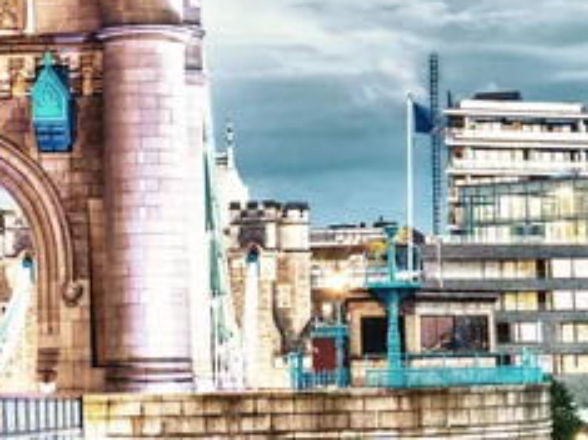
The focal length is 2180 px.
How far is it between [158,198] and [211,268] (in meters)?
16.4

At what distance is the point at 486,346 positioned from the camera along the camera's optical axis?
4584 centimetres

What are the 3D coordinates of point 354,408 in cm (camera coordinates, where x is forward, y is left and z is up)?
(3486, -95, -300)

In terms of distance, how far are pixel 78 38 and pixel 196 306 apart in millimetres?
5872

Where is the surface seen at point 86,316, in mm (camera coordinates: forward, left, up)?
(38021, 3620, -1684)

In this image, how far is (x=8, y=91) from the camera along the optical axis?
3809 centimetres

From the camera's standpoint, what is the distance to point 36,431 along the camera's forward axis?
30.2 m

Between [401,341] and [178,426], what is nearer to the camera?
[178,426]

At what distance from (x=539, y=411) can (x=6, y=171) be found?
10.4 m

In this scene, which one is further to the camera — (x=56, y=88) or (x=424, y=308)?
(x=424, y=308)

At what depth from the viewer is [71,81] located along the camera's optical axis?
38.1 meters

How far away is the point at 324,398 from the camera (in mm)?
34757

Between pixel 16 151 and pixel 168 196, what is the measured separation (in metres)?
2.85

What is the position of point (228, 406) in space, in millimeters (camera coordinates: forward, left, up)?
(34382, 1021, -2931)

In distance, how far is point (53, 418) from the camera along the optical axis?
3201 centimetres

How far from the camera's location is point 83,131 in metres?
38.2

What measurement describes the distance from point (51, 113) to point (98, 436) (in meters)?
6.23

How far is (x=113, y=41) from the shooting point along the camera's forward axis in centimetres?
3768

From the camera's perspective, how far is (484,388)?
36831 mm

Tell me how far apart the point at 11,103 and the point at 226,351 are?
2069cm
